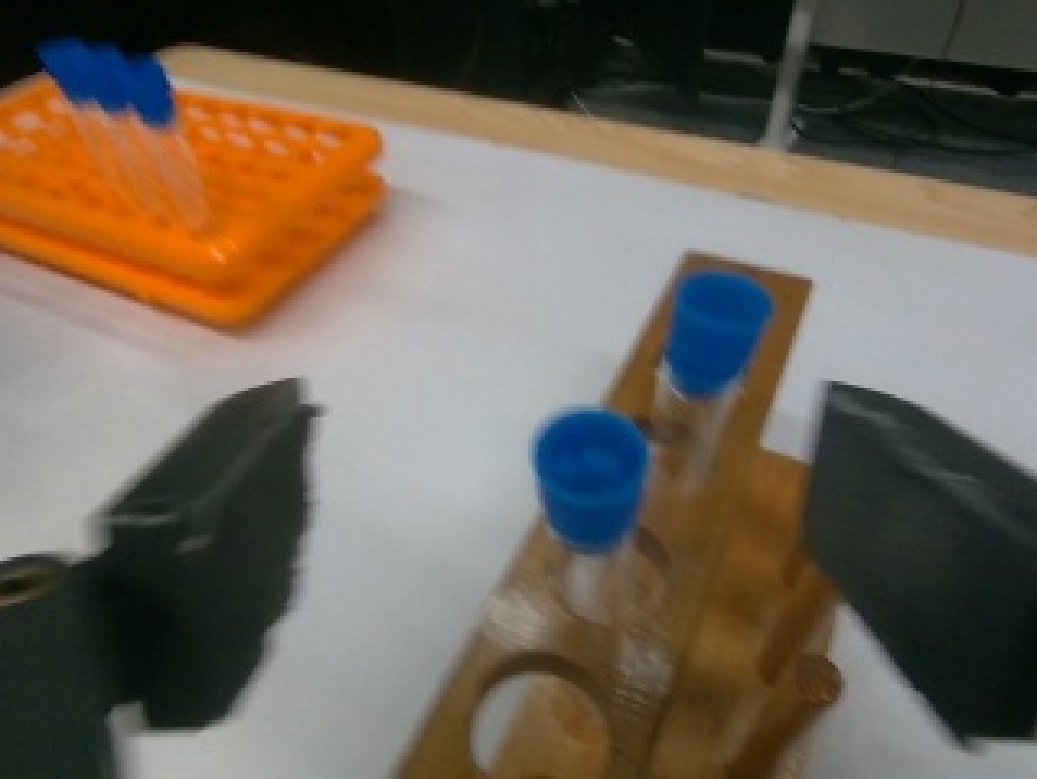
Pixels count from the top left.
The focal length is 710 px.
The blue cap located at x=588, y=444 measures 1.4 cm across.
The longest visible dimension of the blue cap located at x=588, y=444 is 2.1 cm.
